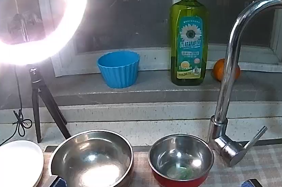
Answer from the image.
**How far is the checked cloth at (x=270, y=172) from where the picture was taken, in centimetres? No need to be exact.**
The depth is 37 centimetres.

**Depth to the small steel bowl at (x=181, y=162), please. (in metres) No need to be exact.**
I'd say 0.38 metres.

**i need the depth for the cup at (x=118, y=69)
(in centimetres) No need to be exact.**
Around 48 centimetres.

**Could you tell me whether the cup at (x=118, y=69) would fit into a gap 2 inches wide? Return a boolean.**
false

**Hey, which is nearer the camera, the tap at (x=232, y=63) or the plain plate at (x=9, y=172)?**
It's the tap.

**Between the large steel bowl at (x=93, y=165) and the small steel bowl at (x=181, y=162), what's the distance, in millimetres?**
That's roughly 161 millimetres.

